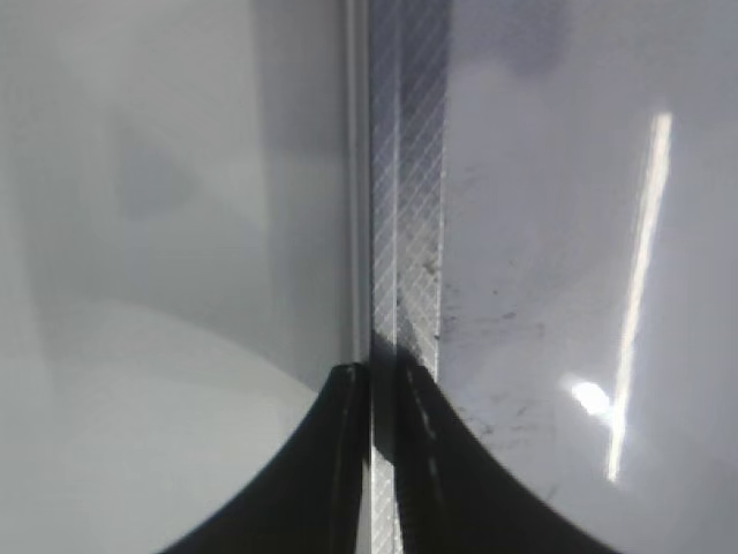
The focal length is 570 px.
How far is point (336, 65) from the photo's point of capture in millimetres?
104

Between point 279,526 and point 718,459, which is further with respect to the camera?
point 718,459

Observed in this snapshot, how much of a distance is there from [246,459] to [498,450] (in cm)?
5.8

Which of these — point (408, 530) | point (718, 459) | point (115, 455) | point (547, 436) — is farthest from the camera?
point (718, 459)

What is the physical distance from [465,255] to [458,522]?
2.32 inches

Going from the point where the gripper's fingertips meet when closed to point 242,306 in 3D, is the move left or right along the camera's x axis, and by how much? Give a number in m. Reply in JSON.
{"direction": "left", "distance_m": 0.028}

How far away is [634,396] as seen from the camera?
0.142 m

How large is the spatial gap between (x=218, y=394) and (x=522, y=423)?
0.070 metres

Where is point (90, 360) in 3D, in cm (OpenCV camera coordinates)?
(-5.3, 2.0, 10.9)

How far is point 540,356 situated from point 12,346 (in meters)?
0.107

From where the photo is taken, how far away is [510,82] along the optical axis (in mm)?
107

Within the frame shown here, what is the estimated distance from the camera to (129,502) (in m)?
0.121

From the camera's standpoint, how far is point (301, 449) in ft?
0.276

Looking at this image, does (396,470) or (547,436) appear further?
(547,436)

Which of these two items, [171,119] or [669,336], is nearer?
[171,119]

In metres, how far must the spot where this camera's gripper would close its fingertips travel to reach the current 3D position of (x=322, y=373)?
0.015

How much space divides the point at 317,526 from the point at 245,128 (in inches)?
2.68

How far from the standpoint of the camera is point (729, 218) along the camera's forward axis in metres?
0.134

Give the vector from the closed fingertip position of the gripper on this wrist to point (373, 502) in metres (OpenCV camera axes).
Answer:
(-0.001, 0.024, 0.010)

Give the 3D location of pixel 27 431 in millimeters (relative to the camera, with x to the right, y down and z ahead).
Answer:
(-66, 33, 110)

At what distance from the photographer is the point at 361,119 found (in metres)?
0.104

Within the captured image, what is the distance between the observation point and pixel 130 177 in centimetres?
10.0

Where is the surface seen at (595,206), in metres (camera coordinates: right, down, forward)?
(0.048, -0.011, 0.121)

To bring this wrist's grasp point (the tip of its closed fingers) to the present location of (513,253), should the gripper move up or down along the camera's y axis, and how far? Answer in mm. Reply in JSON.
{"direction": "up", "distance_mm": 33}

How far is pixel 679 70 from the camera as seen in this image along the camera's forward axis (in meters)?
0.117

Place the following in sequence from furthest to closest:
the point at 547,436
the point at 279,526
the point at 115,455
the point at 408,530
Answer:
the point at 547,436 > the point at 115,455 > the point at 408,530 > the point at 279,526

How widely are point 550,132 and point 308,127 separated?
48 mm
